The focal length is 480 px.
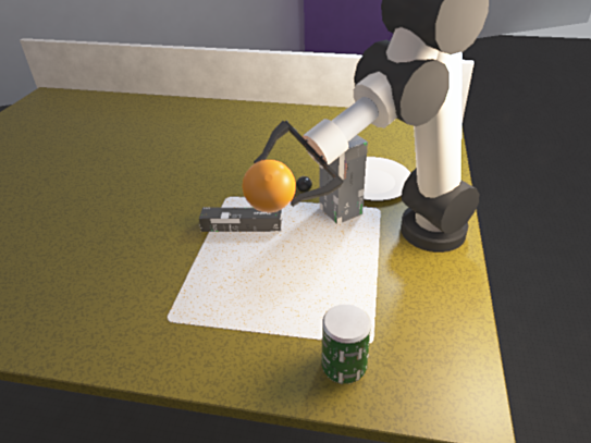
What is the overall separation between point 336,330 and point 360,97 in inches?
14.46

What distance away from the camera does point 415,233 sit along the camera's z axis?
991 millimetres

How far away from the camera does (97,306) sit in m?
0.91

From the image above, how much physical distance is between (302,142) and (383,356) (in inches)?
14.85

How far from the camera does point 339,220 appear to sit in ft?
3.50

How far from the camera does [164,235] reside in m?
1.06

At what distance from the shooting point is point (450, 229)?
961mm

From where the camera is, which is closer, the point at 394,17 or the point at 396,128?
the point at 394,17

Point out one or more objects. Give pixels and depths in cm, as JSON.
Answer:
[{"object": "box", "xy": [353, 185], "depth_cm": 103.0}, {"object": "can", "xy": [345, 343], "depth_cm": 69.6}]

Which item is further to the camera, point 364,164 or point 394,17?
point 364,164

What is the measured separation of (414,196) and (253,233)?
1.162 feet

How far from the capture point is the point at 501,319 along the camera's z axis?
195.5 cm

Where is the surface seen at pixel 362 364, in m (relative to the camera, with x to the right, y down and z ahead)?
(0.104, 0.219, 0.743)

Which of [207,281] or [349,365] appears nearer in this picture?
[349,365]

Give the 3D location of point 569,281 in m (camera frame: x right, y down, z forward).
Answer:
(1.219, 0.266, 2.108)

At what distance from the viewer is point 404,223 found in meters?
1.02

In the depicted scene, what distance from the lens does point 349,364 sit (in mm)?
727

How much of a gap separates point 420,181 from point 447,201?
66 millimetres
